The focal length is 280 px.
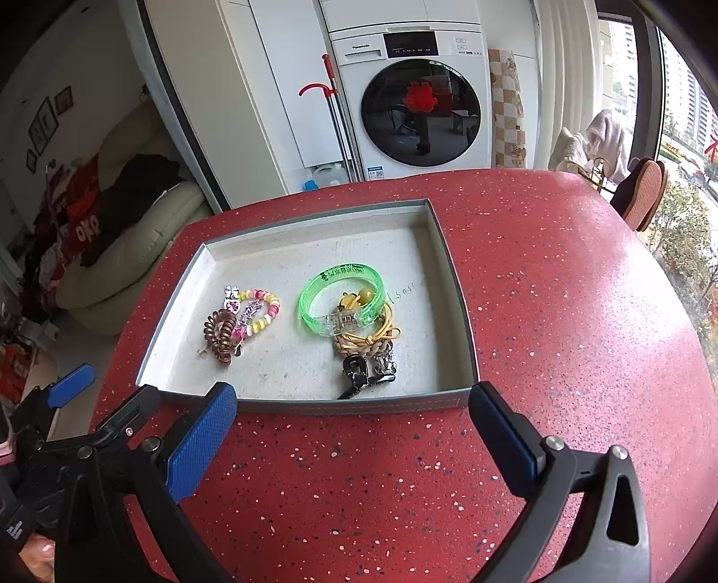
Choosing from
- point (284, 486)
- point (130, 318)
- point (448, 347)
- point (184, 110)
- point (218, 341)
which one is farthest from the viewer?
point (184, 110)

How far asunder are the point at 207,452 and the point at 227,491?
13.1cm

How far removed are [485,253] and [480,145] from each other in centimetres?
105.2

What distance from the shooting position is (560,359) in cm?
17.0

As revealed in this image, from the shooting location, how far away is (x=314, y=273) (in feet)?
0.93

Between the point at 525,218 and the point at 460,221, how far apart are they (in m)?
0.09

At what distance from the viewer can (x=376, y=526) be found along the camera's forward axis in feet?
0.44

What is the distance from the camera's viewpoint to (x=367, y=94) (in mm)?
844

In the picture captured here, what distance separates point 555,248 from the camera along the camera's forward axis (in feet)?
0.79

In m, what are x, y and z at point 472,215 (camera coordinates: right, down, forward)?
(0.146, -0.109, 0.298)

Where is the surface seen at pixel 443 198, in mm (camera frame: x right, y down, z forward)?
(120, -142, 331)

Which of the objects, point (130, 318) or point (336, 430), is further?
point (130, 318)

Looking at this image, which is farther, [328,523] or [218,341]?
[218,341]

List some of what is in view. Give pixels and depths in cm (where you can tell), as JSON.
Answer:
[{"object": "black clip", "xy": [359, 374], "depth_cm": 18.4}, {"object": "clear green bangle", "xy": [340, 294]}, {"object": "chair", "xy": [641, 197]}, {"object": "shallow grey tray", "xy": [462, 314], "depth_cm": 18.4}, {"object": "pink-and-yellow bead bracelet", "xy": [265, 311]}, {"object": "brown coil hair tie", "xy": [222, 334]}]

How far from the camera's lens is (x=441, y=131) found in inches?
37.05

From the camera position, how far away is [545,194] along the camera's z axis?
0.30 meters

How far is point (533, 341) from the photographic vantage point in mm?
187

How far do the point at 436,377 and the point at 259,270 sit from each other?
0.23 metres
